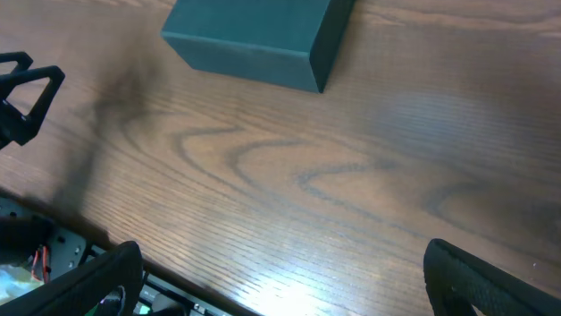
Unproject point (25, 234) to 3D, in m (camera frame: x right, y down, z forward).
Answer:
(-0.337, 0.102, 0.377)

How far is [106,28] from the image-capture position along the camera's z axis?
0.53 metres

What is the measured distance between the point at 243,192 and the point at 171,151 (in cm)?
13.0

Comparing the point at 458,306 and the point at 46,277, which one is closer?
the point at 458,306

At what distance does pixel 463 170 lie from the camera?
0.30 metres

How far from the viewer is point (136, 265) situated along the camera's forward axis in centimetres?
9.2

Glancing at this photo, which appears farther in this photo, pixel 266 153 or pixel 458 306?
pixel 266 153

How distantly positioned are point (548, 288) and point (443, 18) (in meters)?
0.31

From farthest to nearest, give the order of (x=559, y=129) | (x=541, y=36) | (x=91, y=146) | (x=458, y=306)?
(x=91, y=146) → (x=541, y=36) → (x=559, y=129) → (x=458, y=306)

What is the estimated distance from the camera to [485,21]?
33.9 centimetres

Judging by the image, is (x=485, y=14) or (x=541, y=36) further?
(x=485, y=14)

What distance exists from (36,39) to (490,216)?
827mm

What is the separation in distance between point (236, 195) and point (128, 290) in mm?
280

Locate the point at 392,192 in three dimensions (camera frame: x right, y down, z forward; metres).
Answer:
(0.123, 0.038, 0.316)

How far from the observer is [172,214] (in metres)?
0.39

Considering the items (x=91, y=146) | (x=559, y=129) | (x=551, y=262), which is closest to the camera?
(x=551, y=262)

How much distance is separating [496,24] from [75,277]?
1.445ft

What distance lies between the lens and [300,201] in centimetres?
34.2

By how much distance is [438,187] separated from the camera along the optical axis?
1.002 feet

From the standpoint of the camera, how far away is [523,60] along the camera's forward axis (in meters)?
0.32

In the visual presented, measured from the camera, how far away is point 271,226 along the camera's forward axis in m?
0.34

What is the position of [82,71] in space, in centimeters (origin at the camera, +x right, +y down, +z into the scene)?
(-35.8, -15.7, 51.7)

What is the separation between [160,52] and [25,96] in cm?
30.2
